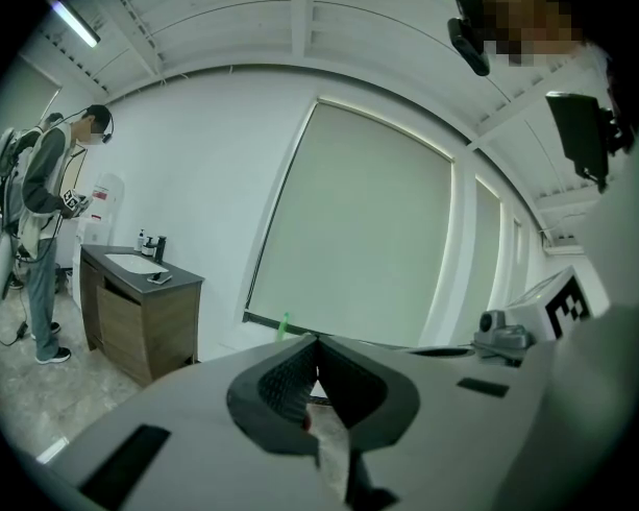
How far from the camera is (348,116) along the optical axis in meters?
1.209

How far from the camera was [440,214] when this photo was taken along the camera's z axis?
1296 mm

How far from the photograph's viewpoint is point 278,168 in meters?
0.971

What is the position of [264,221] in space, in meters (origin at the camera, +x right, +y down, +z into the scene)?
(-0.385, -0.238, 1.053)

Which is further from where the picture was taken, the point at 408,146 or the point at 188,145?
the point at 408,146

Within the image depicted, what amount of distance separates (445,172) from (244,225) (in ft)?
6.518

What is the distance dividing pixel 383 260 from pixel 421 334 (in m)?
0.856

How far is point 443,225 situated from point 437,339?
106.1 centimetres

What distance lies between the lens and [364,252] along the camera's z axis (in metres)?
1.211

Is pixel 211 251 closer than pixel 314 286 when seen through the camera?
Yes

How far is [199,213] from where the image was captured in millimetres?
905

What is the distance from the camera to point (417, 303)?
1.264 meters

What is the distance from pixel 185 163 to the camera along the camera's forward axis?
888 millimetres

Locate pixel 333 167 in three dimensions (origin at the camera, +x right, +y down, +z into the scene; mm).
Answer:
(113, -720, 1190)

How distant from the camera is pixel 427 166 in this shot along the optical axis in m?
1.290

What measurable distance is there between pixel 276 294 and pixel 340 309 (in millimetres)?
503

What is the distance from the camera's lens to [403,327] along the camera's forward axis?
1252 millimetres

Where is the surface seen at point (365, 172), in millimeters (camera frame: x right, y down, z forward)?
(387, -698, 1217)

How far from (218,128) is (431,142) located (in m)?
2.034

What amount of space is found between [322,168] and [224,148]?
2.523 ft

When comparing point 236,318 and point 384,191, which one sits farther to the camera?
point 384,191
